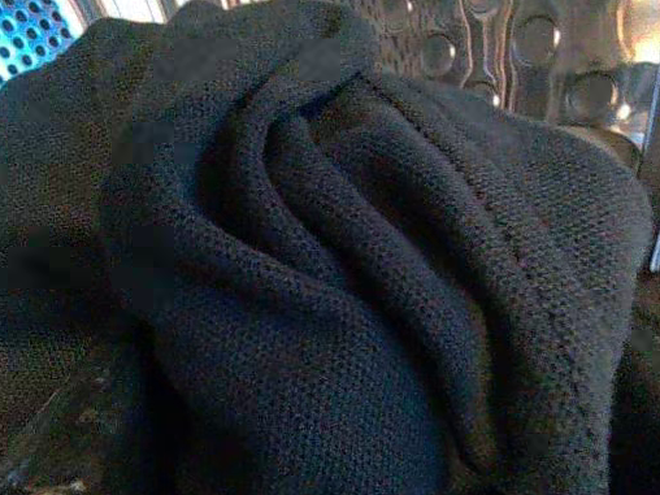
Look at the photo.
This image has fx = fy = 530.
What's the distance to the surface at column 434, row 452 from the camera position? Answer: Around 6.1 centimetres
The surface at column 38, row 272 and the surface at column 142, row 417: which of them is farther from the lens? Answer: The surface at column 38, row 272
Depth comparison between the surface at column 438, row 237 and the surface at column 56, row 204: which is farther? Answer: The surface at column 56, row 204
